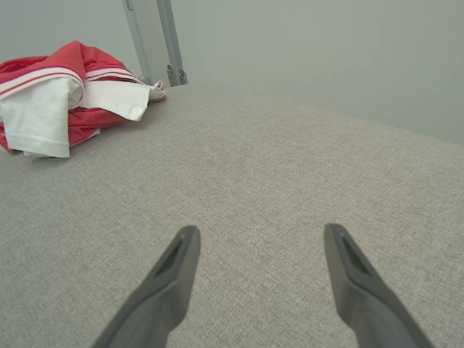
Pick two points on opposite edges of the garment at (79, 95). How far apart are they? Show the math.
Physical size ≈ 14.8 cm
Endpoints: (2, 118), (138, 79)
Size in the image = sqrt((138 - 2)^2 + (118 - 79)^2) = 141 px
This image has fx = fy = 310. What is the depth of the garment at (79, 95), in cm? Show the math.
Distance from the camera = focal length * physical size / size in the image = 310 * 14.8 / 141 = 32.5 cm
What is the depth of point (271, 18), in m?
0.659
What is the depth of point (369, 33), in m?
0.545
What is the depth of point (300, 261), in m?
0.191
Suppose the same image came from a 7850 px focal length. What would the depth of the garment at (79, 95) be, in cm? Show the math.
Distance from the camera = focal length * physical size / size in the image = 7850 * 14.8 / 141 = 824.0 cm
